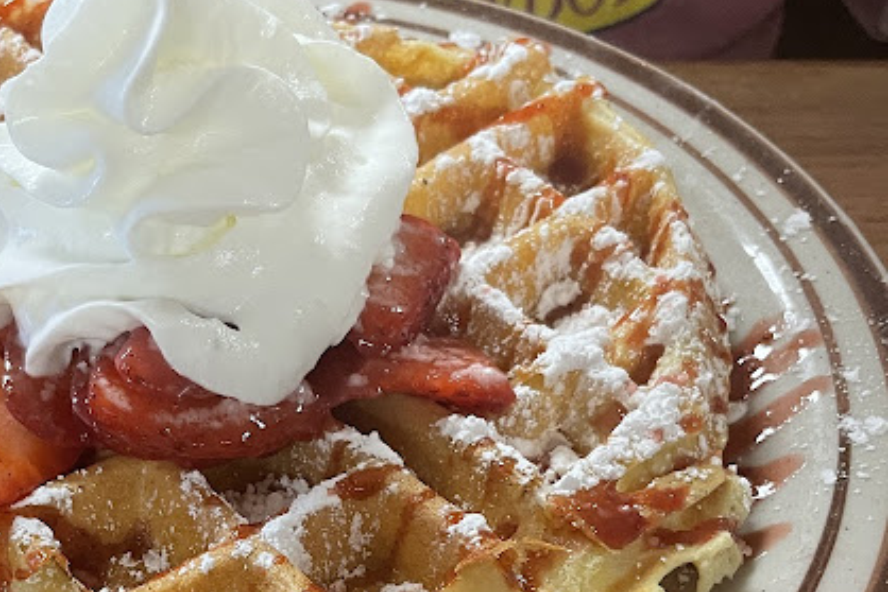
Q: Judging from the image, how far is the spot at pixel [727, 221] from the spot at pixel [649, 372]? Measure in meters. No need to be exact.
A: Around 0.06 meters
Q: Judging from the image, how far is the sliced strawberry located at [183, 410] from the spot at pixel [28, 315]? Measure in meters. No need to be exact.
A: Around 0.03 meters
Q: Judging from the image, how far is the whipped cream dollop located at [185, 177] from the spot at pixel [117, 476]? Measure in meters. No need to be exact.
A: Around 0.05 meters
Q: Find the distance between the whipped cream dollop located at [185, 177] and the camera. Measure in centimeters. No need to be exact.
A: Around 34 centimeters
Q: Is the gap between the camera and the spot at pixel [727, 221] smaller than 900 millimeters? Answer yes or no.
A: Yes
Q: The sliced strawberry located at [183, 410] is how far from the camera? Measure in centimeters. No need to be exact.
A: Around 34 centimeters
